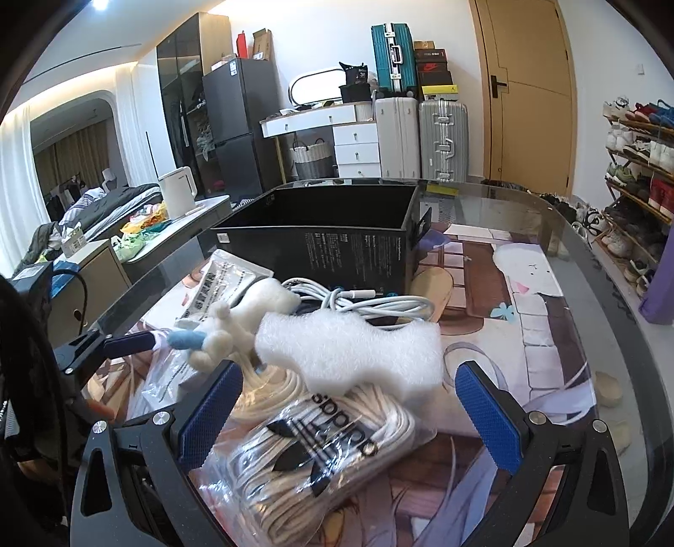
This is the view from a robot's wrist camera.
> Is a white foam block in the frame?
yes
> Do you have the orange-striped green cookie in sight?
no
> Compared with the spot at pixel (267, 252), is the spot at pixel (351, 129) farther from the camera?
yes
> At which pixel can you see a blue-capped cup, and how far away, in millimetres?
I don't see a blue-capped cup.
